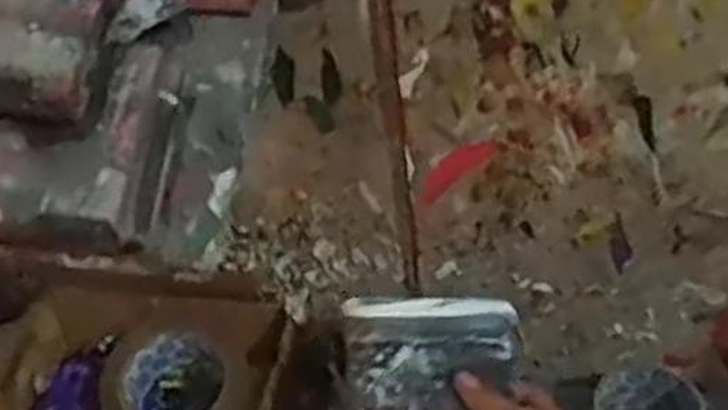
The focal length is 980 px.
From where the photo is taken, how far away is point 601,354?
0.803 m

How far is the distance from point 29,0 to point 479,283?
0.450 metres

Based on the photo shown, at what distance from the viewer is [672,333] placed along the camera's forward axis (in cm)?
78.3

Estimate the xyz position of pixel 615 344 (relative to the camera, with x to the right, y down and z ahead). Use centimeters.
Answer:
(20.5, 11.4, 79.4)

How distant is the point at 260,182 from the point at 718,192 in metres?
0.330

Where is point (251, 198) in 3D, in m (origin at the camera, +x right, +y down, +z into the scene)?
(-0.085, -0.004, 0.747)

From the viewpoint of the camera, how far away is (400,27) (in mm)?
645

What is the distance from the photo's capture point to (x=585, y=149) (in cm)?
68.6

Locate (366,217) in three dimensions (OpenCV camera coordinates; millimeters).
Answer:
(2, 10, 742)

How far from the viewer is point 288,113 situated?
0.695 m

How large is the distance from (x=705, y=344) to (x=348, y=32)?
388 millimetres

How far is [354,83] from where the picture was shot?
0.674m

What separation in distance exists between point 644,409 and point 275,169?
0.356 meters

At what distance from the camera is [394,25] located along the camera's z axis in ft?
2.113

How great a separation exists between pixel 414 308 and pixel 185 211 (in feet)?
1.152

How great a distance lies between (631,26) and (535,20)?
6.0 cm

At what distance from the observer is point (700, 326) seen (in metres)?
0.774

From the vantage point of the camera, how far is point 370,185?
725 millimetres
